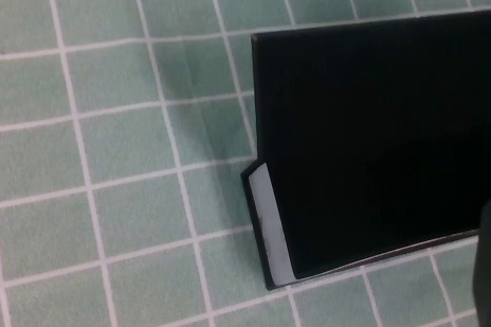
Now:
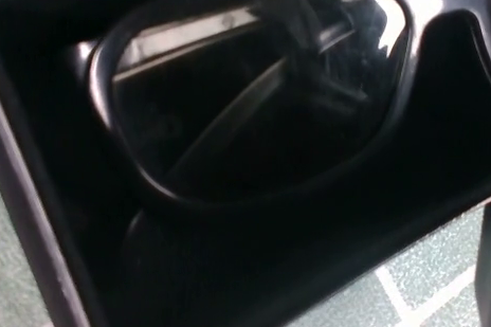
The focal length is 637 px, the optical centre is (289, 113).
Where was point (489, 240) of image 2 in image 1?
on the gripper
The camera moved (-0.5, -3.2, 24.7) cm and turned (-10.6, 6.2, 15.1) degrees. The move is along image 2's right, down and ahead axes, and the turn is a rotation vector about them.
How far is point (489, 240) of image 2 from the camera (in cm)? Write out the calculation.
Same point in image 1: it moves with the camera, so can't triangulate
Depth by eye ≈ 10.0 cm
